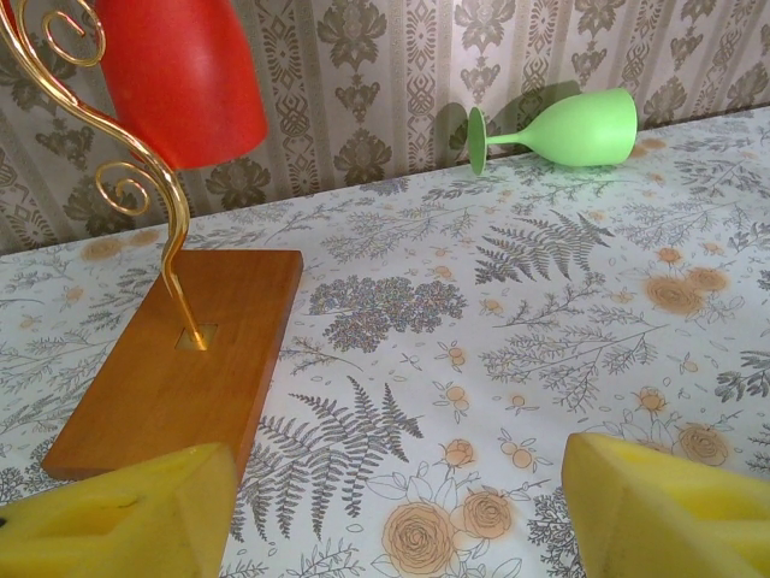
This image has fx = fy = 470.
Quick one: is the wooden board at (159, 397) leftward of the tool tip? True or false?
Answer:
true
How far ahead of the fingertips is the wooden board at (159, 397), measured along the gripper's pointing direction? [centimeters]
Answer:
18
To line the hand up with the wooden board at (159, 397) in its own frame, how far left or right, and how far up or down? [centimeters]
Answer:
16 to the left / 13 down
